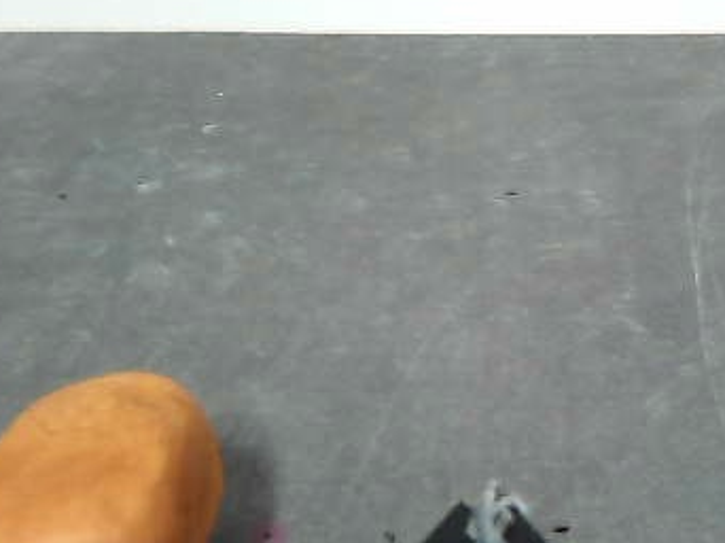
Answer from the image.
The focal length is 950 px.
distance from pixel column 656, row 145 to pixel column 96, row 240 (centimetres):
30.9
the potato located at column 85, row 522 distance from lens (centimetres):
23.4
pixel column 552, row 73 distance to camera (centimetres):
66.5
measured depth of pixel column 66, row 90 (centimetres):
65.2
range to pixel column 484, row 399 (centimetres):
34.7
